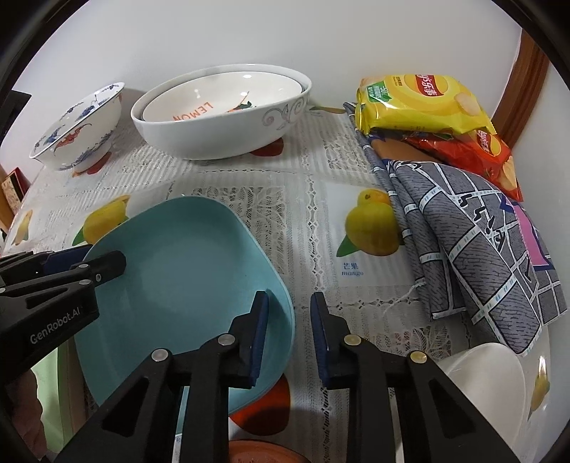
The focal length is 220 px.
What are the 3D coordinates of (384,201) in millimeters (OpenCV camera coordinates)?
(85, -38, 183)

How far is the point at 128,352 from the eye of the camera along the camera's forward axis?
10.5cm

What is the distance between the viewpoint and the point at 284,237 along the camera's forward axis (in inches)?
6.44

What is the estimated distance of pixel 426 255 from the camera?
0.450 ft

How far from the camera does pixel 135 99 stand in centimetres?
24.1

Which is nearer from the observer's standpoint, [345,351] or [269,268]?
[345,351]

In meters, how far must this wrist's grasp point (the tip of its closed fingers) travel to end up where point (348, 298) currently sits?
0.041

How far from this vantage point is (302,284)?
14.6 cm

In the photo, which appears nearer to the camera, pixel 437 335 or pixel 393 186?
pixel 437 335

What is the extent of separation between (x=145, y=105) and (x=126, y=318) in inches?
8.76

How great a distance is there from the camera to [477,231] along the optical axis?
0.106 meters

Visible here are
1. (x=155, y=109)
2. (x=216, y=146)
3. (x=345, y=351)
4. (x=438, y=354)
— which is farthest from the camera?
(x=155, y=109)

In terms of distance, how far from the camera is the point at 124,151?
0.216 meters

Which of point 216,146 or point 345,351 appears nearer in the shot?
point 345,351

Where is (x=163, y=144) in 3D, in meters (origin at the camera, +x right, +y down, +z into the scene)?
(-0.112, -0.087, 0.157)

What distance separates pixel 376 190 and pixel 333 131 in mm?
117

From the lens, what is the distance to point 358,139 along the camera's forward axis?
0.807 feet

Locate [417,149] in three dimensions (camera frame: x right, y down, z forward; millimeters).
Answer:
(173, -126, 240)

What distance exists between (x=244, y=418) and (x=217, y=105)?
0.334m

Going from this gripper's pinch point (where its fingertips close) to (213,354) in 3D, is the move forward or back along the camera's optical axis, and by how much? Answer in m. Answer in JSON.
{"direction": "back", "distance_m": 0.064}

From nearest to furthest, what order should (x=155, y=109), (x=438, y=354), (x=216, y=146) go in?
(x=438, y=354) → (x=216, y=146) → (x=155, y=109)

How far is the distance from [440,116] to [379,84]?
86 mm

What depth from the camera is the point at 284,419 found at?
0.325 ft

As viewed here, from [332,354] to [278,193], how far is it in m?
0.143

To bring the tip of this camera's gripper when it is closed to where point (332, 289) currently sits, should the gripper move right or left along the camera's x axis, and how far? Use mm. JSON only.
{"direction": "right", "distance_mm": 28}

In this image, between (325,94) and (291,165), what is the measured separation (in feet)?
0.592

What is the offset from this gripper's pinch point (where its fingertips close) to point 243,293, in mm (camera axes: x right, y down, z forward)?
(-30, -5, 2)
